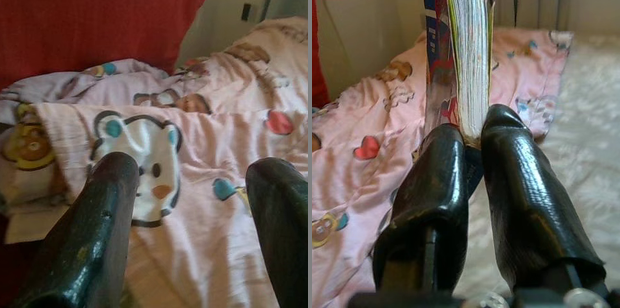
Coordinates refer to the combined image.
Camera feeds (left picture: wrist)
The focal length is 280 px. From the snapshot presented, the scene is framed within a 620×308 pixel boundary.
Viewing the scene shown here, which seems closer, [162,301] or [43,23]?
[162,301]

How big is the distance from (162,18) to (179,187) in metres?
0.46

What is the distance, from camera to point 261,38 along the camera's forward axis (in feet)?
3.50

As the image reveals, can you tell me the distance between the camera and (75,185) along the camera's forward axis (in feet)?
1.35

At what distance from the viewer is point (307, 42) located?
1039 millimetres

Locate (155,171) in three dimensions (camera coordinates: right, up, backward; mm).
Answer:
(3, -29, -458)

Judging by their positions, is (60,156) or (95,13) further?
(95,13)

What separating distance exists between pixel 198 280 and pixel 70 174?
0.23 meters

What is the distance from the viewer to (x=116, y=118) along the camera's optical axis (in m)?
0.45

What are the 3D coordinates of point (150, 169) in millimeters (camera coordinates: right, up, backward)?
(-7, -25, -456)

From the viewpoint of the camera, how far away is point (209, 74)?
77.7cm

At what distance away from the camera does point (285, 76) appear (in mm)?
795

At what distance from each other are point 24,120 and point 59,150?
4.04 inches

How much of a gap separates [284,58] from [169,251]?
0.82m

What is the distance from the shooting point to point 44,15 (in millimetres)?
476

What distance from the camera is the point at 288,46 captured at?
997 millimetres

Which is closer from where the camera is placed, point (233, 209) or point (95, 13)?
point (233, 209)
